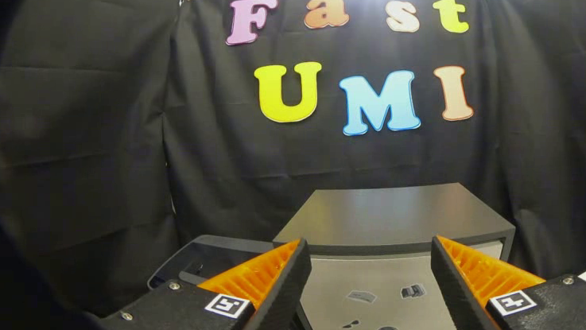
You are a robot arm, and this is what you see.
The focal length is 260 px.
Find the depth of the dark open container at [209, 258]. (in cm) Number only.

76.6

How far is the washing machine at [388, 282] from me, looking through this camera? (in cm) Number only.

37.6

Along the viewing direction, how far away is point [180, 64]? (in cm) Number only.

116.0

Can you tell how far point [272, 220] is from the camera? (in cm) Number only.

123.4

